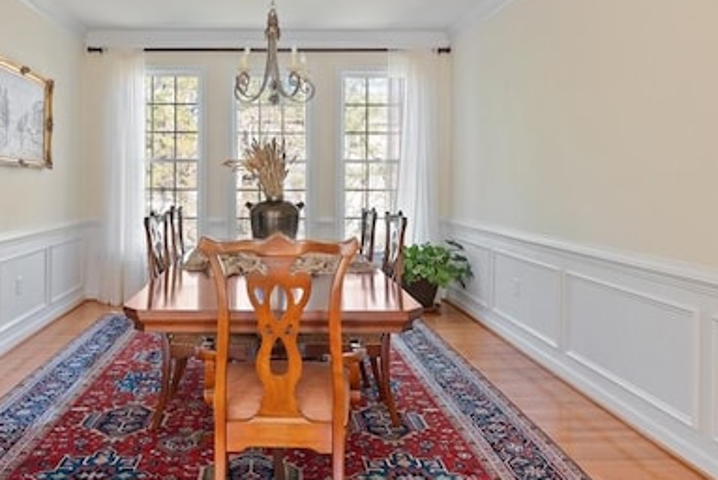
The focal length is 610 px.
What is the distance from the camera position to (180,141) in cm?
583

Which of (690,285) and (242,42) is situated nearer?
(690,285)

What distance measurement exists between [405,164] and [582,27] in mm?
2546

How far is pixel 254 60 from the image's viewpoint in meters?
5.73

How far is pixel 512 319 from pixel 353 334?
104 inches

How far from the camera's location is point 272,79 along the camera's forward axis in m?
3.53

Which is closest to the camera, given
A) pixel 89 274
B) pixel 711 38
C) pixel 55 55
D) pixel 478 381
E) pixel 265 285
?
pixel 265 285

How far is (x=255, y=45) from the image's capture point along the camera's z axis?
5.71 meters

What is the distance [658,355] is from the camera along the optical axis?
3053 millimetres

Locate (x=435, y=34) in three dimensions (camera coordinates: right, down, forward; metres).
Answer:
(0.73, -2.01, 5.93)

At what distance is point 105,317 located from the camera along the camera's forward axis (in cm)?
509

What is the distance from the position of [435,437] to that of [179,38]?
441 cm

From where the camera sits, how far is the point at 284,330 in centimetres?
191

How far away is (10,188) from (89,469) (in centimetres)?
250

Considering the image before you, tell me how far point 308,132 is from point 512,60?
2128 mm

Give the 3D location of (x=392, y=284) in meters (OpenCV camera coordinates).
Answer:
(0.14, 0.20, 2.90)

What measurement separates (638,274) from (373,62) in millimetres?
3606

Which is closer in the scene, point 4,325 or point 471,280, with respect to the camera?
point 4,325

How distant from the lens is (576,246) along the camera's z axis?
375 centimetres

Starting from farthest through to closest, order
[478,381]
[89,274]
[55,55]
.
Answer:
[89,274] > [55,55] > [478,381]

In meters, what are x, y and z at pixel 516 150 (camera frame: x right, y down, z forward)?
(1.13, -0.67, 4.62)

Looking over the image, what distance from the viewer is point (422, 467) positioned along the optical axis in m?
2.67
